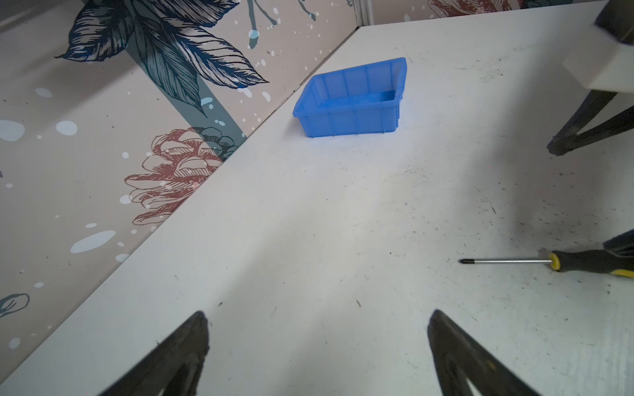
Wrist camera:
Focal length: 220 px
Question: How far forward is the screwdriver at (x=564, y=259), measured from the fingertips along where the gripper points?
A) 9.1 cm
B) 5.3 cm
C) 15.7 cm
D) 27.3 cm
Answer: A

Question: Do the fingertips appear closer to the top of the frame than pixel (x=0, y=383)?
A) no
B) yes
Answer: B

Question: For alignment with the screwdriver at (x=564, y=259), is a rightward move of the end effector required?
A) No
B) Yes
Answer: B

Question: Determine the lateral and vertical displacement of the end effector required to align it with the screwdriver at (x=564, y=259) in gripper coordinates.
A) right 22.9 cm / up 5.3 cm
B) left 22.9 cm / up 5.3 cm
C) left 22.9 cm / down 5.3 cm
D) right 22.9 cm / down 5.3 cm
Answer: D

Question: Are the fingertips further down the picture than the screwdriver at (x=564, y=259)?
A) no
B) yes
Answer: B

